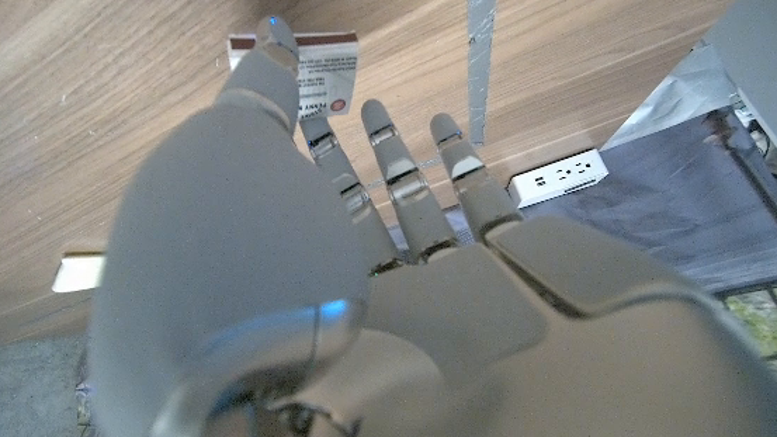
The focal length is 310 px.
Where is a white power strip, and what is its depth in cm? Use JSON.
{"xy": [578, 172], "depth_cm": 53.6}
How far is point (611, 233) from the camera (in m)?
0.540
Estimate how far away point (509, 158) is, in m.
0.484
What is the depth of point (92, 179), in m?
0.275
